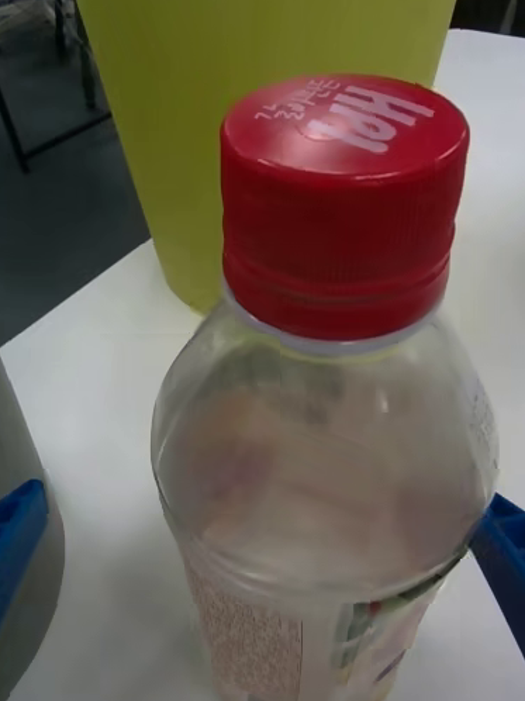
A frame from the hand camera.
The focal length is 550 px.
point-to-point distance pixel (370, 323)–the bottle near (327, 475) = 1.1 inches
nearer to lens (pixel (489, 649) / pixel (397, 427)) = pixel (397, 427)
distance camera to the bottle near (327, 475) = 3.3 inches
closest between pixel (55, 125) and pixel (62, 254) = pixel (62, 254)
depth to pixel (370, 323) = 2.8 inches
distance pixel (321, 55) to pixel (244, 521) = 7.7 inches
